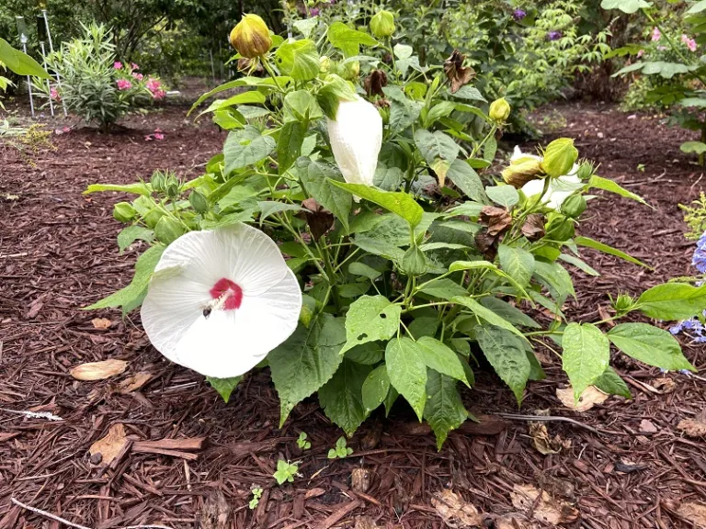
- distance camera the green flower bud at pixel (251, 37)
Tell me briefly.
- I'd estimate 35.4 in.
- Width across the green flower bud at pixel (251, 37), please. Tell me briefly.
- It's about 1.9 in across.
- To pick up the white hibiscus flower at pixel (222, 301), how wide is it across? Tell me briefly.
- Somewhere near 7.5 in.
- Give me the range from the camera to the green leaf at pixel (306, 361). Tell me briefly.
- The green leaf at pixel (306, 361) sits about 40.8 in away.
